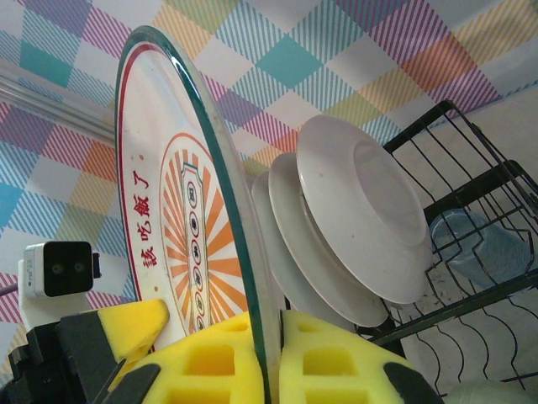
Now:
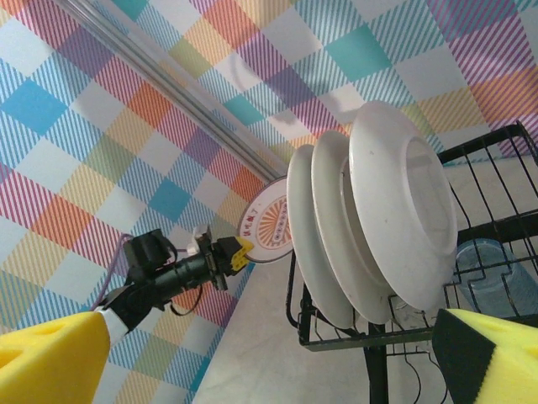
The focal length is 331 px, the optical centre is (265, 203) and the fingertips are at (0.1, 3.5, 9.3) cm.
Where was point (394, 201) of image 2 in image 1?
[355, 214]
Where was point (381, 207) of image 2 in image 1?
[344, 225]
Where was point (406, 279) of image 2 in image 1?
[387, 281]
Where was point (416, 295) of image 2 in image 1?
[402, 289]
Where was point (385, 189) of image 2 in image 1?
[343, 206]
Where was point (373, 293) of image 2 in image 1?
[364, 299]
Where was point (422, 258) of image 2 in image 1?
[398, 256]
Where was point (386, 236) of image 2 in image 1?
[357, 250]
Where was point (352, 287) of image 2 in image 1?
[342, 302]
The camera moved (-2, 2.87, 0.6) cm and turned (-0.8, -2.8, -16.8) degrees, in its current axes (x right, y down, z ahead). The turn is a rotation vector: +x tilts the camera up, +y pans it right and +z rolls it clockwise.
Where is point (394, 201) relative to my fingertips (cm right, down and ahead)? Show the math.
In image 1: (355, 214)
Lens distortion: small
Without the rotation = (355, 214) rotated by (0.8, 2.8, 16.8) degrees = (366, 238)
Shift in y = 238 - 201 = 37 px
Pixels from centre = 238 - 203 = 35 px
Depth = (focal length * move down - pixels from centre * move ahead) / shift = (331 * 2.87 - 35 * 0.6) / 37 = (949.97 - 21) / 37 = 928.97 / 37 = 25.1 cm
Right of the camera = (x - centre x) * depth / focal length = (394 - 265) * 25.1 / 331 = 9.8 cm
Down from the camera = (y - centre y) * depth / focal length = (201 - 203) * 25.1 / 331 = -0.2 cm
Offset = (right, down, depth) - fingertips = (9.8, -0.2, 25.1) - (0.1, 3.5, 9.3) = (9.7, -3.7, 15.8) cm
Between the fingers? no
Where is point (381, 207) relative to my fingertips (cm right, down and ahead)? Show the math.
In image 1: (344, 225)
Lens distortion: small
Without the rotation = (344, 225) rotated by (0.8, 2.8, 16.8) degrees = (352, 245)
Shift in y = 245 - 207 = 38 px
Pixels from centre = 245 - 203 = 42 px
Depth = (focal length * move down - pixels from centre * move ahead) / shift = (331 * 2.87 - 42 * 0.6) / 38 = (949.97 - 25.2) / 38 = 924.77 / 38 = 24.3 cm
Right of the camera = (x - centre x) * depth / focal length = (381 - 265) * 24.3 / 331 = 8.5 cm
Down from the camera = (y - centre y) * depth / focal length = (207 - 203) * 24.3 / 331 = 0.3 cm
Offset = (right, down, depth) - fingertips = (8.5, 0.3, 24.3) - (0.1, 3.5, 9.3) = (8.4, -3.2, 15.0) cm
Between the fingers? no
